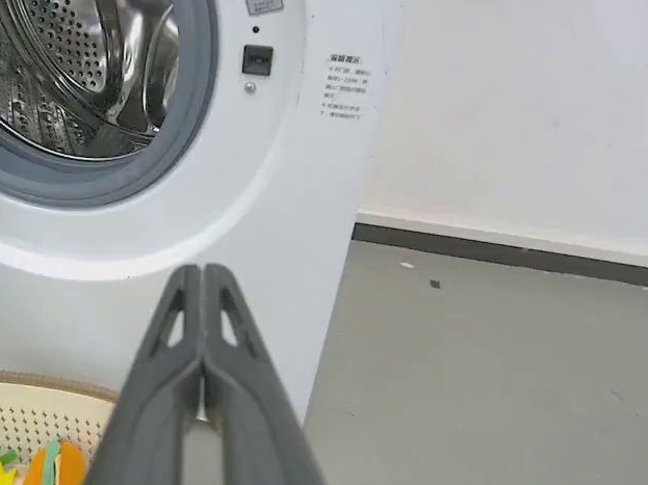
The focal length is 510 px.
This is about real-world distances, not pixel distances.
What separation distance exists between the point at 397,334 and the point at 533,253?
353 millimetres

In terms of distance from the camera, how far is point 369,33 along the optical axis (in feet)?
1.212

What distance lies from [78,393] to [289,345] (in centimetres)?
23.5

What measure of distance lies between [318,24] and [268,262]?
0.699 feet

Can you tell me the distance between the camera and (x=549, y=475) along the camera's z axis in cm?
72.5

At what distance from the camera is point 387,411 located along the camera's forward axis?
75.8 centimetres

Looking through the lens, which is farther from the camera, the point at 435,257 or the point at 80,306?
the point at 435,257

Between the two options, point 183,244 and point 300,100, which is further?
point 183,244

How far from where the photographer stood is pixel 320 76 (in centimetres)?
38.6

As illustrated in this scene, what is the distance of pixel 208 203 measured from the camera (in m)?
0.471

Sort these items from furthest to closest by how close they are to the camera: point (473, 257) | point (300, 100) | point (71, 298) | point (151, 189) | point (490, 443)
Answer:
point (473, 257), point (490, 443), point (71, 298), point (151, 189), point (300, 100)

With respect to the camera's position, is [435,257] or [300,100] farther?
[435,257]

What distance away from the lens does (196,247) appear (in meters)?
0.485

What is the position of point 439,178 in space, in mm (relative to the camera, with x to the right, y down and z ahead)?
(201, -117, 1005)

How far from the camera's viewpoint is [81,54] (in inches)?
29.86

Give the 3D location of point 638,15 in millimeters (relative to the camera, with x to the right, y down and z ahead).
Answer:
(441, -327, 846)

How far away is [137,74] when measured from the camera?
78.6 cm

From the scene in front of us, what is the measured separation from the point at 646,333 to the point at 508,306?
0.733ft

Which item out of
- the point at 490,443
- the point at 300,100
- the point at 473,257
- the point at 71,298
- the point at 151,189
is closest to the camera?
the point at 300,100

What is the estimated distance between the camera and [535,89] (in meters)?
0.912

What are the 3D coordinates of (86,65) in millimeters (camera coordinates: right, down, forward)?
(-379, -291, 768)

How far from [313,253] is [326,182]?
0.244ft

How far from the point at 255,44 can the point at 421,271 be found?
0.730m
